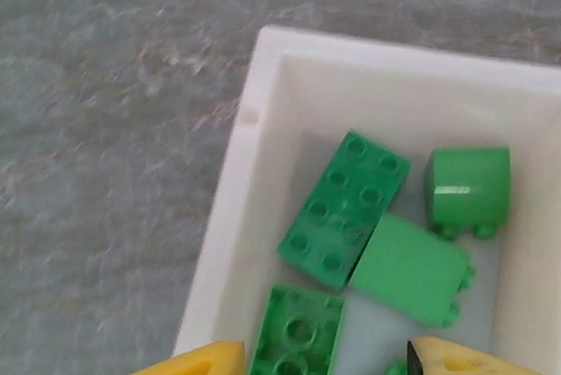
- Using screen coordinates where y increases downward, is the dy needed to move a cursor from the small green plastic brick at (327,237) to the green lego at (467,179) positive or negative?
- negative
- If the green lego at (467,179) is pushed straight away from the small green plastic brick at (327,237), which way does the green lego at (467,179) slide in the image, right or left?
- right
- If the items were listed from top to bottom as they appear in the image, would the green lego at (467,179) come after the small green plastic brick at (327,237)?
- no
